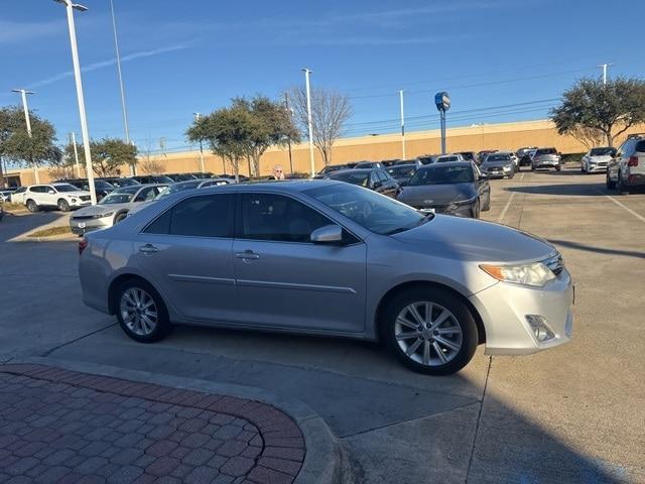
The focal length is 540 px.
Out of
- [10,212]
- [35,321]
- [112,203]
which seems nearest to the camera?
[35,321]

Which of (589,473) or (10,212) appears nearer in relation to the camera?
(589,473)

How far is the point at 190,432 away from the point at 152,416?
1.34ft

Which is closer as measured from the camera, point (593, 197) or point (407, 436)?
point (407, 436)

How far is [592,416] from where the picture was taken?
11.6 feet

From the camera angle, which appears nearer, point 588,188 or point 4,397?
point 4,397

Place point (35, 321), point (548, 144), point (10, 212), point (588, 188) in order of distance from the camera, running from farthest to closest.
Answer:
1. point (548, 144)
2. point (10, 212)
3. point (588, 188)
4. point (35, 321)

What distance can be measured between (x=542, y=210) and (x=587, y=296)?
966cm

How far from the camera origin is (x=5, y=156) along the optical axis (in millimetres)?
43719

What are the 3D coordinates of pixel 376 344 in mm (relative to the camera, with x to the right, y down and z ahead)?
(496, 941, 4980)

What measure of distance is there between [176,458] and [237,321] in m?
1.93

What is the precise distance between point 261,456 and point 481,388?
1.80 m

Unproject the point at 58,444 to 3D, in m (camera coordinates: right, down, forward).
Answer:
(-1.67, 1.28, 3.43)

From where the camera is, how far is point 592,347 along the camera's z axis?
4.66 meters

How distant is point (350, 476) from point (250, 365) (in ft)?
6.30

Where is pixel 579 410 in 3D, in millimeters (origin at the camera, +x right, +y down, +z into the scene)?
(1729, 1134, 3635)

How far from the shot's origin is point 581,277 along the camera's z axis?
23.1 ft

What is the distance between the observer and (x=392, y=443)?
337 cm

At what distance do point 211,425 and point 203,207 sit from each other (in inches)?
94.4

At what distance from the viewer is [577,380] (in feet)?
13.3

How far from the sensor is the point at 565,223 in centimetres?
1218

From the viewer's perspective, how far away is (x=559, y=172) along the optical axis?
35625 millimetres

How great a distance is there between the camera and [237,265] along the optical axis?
4.88 metres
